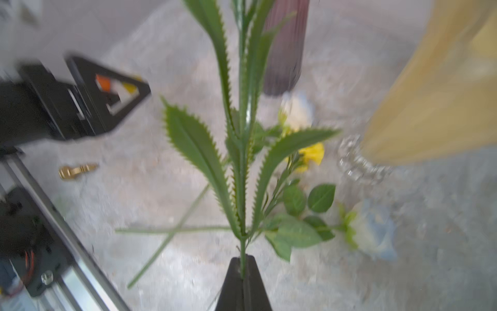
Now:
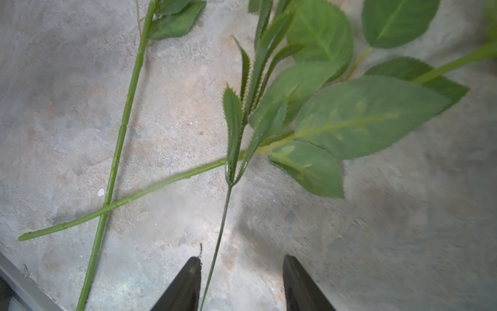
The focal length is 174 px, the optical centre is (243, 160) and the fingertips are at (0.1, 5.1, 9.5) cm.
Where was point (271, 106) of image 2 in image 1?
[273, 218]
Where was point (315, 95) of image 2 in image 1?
[288, 220]
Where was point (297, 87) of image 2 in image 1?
[283, 215]
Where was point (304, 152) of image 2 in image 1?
[278, 238]
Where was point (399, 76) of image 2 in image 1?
[314, 224]
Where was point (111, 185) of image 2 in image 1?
[183, 219]
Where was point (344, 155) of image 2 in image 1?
[292, 245]
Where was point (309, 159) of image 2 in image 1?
[280, 242]
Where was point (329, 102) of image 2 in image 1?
[291, 224]
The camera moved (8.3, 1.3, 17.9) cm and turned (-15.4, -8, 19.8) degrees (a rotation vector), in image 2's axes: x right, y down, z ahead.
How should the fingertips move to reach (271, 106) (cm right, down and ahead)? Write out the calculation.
In image 1: (273, 218)
Lens distortion: small, but non-square pixels can throw off triangulation
Estimated depth ~ 9.7 cm
Right of the camera ~ 1.6 cm
Down from the camera ~ -2.8 cm
From the fingertips = (right, down, depth) - fingertips = (1.6, -2.8, 9.7) - (0.1, 5.1, 9.5) = (1.5, -7.9, 0.2) cm
Between the fingers? no
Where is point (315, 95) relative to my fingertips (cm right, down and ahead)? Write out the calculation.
In image 1: (288, 220)
Lens distortion: small, but non-square pixels can throw off triangulation
Estimated depth ~ 9.6 cm
Right of the camera ~ 4.0 cm
Down from the camera ~ -3.4 cm
From the fingertips = (right, down, depth) - fingertips = (4.0, -3.4, 9.6) - (0.1, 5.1, 9.5) = (3.9, -8.5, 0.1) cm
Between the fingers? no
